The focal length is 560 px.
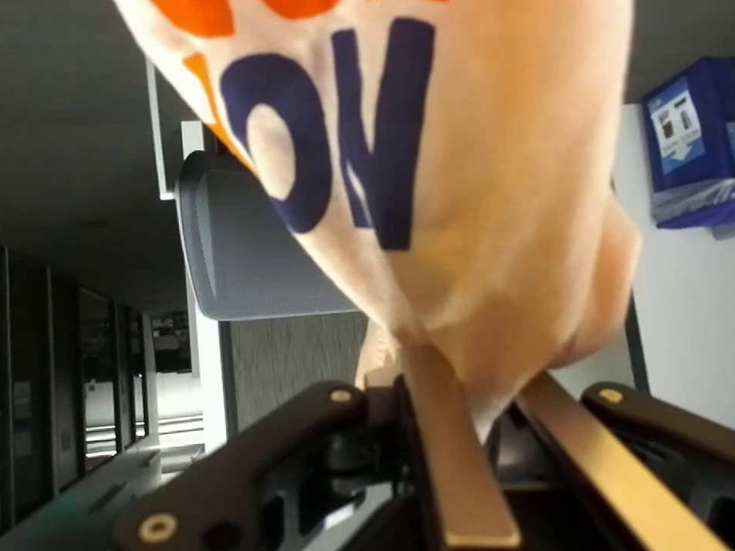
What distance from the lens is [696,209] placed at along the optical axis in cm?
283.3

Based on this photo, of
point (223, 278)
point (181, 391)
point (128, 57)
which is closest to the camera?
point (223, 278)

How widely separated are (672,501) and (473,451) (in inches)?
1.12

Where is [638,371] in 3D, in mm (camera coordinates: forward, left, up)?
(3064, -1429, -511)

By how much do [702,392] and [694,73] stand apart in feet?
5.284

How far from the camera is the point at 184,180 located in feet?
2.932

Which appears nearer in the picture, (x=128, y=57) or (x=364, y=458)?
(x=364, y=458)

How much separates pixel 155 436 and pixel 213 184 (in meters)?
6.565

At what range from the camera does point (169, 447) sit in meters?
6.690

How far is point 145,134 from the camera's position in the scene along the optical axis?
2790 millimetres

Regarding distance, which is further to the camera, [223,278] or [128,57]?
[128,57]

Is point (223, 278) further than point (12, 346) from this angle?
No

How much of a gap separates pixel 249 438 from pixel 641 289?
131.28 inches

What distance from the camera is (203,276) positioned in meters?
0.961

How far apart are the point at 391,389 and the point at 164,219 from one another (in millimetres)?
4492

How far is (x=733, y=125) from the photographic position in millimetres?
2718

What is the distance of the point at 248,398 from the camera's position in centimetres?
293.5

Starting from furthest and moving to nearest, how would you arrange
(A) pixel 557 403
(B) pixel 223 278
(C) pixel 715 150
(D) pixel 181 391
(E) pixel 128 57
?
1. (D) pixel 181 391
2. (C) pixel 715 150
3. (E) pixel 128 57
4. (B) pixel 223 278
5. (A) pixel 557 403

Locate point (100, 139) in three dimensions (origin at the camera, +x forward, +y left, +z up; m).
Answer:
(2.783, 1.354, 0.690)

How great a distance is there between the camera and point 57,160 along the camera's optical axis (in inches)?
117.13

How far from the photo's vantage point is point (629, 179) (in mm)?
3174

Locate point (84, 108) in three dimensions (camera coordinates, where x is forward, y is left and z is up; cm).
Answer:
(244.6, 126.3, 74.8)

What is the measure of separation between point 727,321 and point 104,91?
3.290 meters
